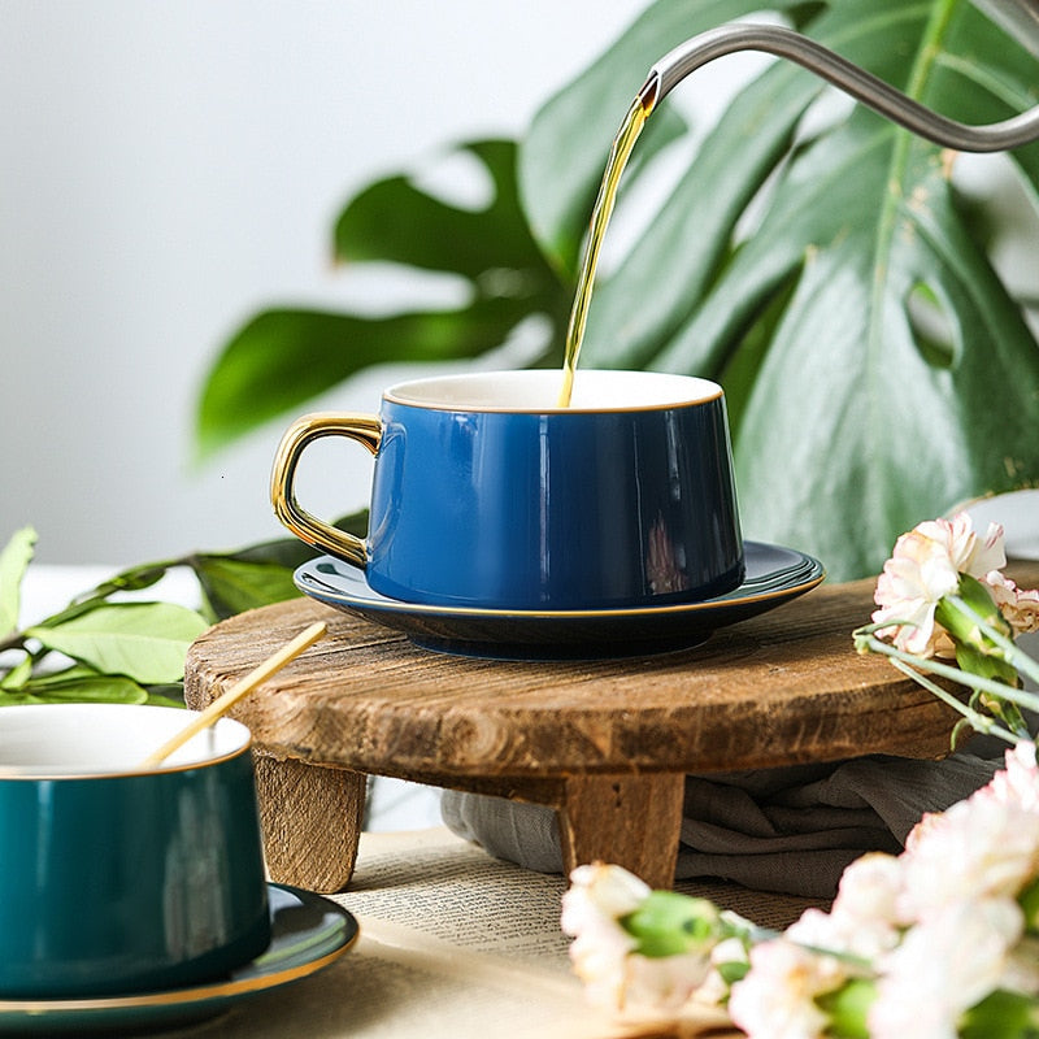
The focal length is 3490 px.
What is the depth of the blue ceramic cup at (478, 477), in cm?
92.8
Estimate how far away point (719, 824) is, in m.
0.992
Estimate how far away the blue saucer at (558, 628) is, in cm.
93.3
